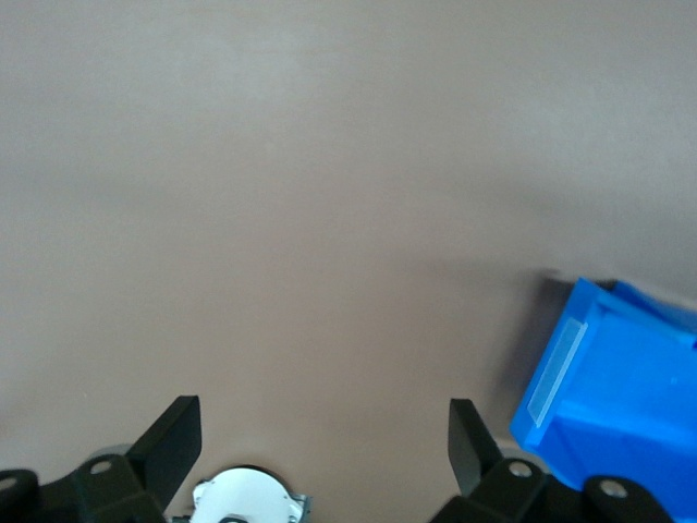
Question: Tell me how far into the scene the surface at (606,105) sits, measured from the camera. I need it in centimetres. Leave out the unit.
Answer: 48.0

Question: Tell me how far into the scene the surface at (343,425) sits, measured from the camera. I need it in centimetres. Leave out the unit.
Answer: 65.8

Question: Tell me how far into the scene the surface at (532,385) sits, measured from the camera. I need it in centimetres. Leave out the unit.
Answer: 57.9

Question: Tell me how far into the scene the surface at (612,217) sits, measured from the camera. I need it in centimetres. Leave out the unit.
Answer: 52.1

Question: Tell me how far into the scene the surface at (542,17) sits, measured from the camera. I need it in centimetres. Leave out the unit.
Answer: 45.6

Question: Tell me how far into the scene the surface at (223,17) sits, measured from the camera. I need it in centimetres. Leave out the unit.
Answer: 48.4

